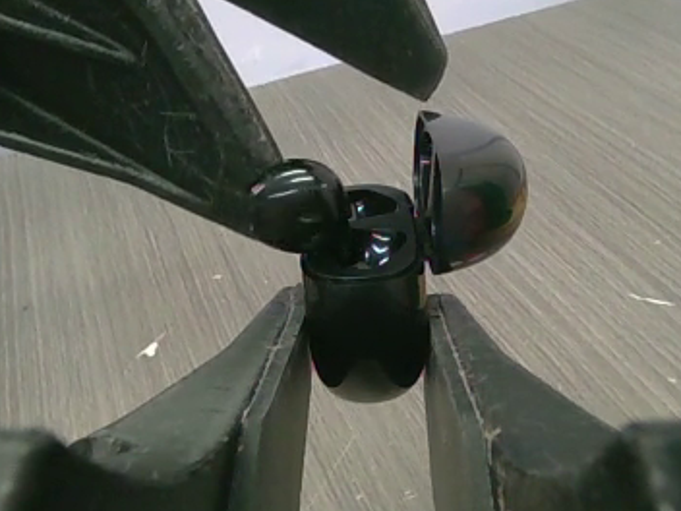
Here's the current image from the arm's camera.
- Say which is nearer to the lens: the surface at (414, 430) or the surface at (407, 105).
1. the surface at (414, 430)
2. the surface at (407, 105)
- 1
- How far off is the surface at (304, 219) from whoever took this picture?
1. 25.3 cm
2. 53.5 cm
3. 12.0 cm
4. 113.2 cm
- 3
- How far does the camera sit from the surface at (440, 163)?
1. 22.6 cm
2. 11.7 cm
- 2
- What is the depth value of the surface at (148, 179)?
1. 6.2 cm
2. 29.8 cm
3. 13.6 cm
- 3
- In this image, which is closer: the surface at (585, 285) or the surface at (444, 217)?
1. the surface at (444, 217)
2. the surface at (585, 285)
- 1
